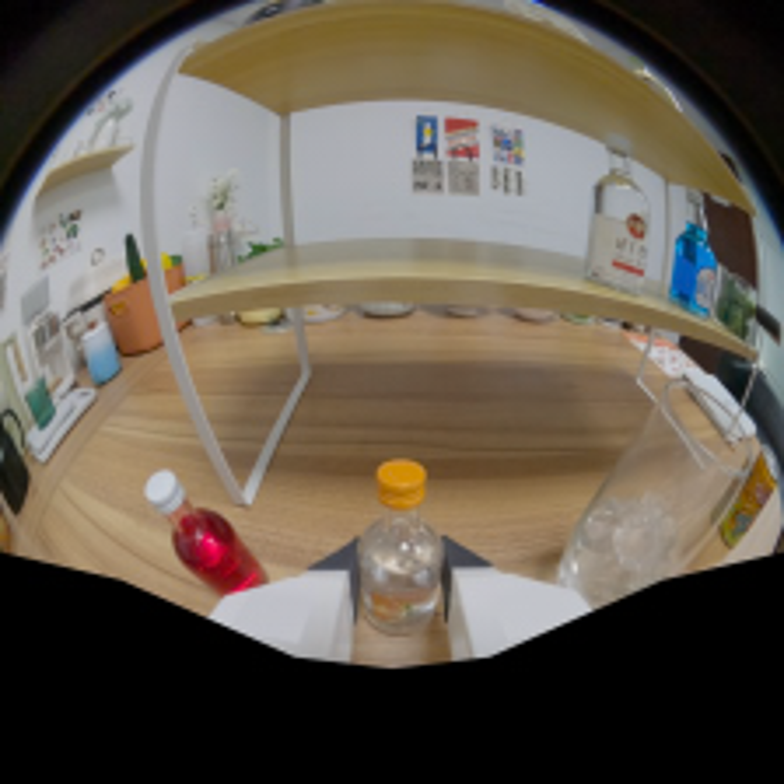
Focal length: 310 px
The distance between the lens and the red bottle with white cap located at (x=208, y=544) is 11 cm.
